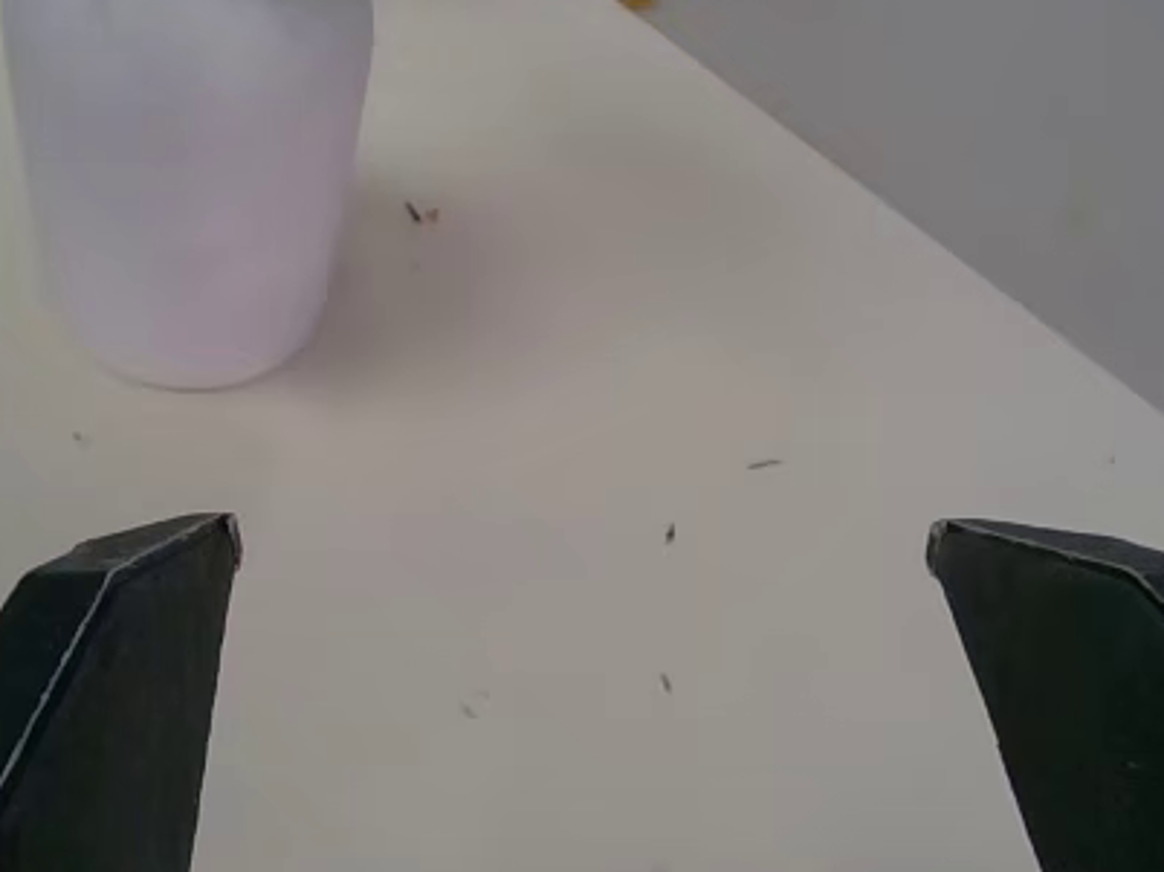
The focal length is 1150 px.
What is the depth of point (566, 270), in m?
0.376
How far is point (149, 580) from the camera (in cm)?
8.0
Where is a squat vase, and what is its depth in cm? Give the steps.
Pixel: (189, 94)
Edges: (11, 87), (370, 65)
Apparent size = sqrt((370 - 11)^2 + (87 - 65)^2) = 360 px
Physical size: about 7.6 cm
Depth = focal length * physical size / apparent size = 1150 * 7.6 / 360 = 24.3 cm
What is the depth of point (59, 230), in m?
0.267
